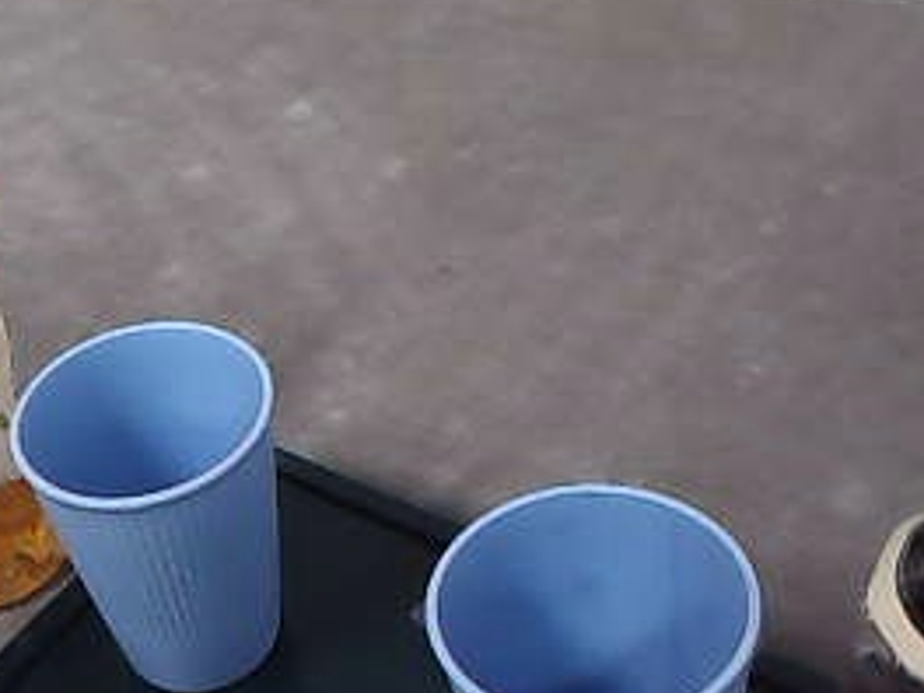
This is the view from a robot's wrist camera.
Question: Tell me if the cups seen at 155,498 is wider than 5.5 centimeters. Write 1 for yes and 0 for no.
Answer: 1

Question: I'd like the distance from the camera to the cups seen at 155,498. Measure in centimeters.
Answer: 46.2

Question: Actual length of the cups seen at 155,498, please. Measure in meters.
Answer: 0.123

